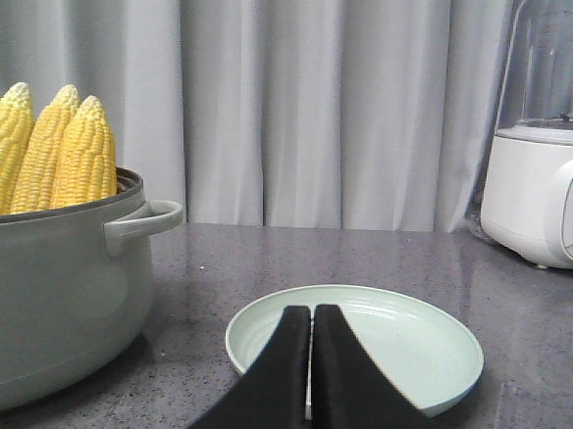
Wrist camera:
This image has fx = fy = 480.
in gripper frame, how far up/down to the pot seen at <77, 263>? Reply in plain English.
For the arm to point straight at the pot seen at <77, 263>, its up/down shift in the gripper's own frame is 7 centimetres down.
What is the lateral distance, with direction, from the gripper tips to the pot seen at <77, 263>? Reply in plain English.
The left/right gap between the gripper fingers and the pot seen at <77, 263> measures 15 centimetres left.
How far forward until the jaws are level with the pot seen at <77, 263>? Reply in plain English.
The pot seen at <77, 263> lies ahead of the gripper tips, along the gripper axis, by 18 centimetres.
